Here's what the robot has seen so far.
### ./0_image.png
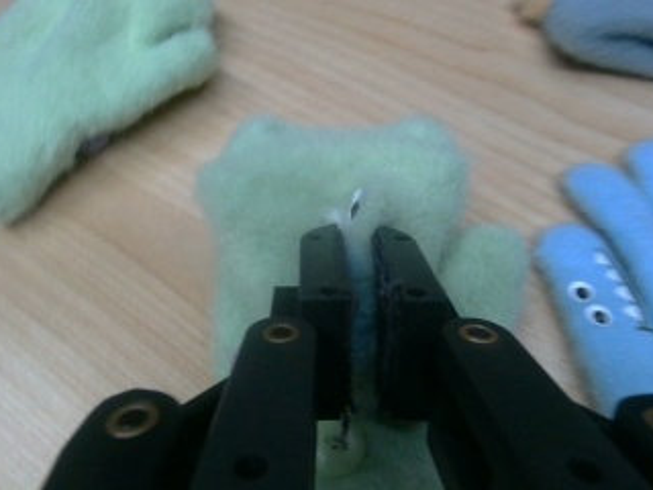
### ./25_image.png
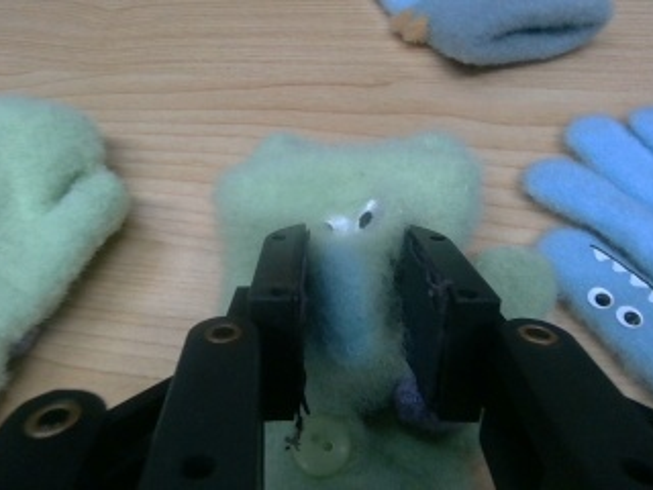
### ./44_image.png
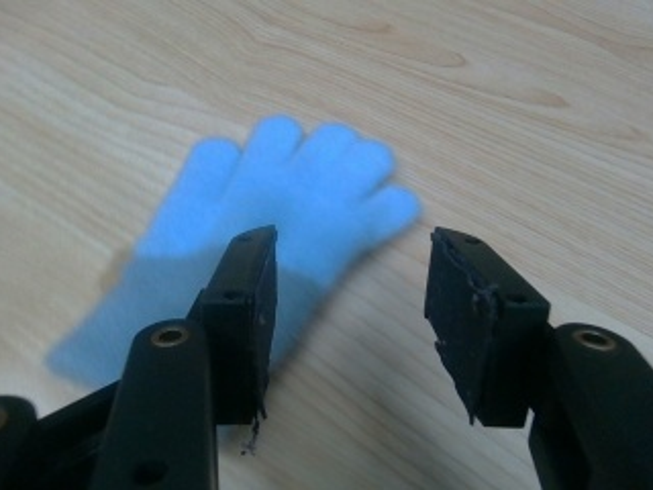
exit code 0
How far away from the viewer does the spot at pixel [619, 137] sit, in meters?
0.20
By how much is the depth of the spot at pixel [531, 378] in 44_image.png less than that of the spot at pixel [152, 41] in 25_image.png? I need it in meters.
0.12
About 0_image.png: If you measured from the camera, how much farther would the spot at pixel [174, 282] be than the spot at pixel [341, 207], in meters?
0.03
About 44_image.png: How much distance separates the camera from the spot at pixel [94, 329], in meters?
0.12
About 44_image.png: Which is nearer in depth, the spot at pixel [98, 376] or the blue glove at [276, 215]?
spot at pixel [98, 376]
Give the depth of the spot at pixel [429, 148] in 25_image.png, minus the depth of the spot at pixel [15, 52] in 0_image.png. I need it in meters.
-0.04
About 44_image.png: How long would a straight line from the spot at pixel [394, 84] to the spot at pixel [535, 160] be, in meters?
0.07
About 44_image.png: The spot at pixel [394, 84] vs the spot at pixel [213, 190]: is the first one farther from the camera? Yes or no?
yes
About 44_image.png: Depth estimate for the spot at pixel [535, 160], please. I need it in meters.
0.19
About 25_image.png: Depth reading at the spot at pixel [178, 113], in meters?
0.17
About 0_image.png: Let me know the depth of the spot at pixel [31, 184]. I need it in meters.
0.12
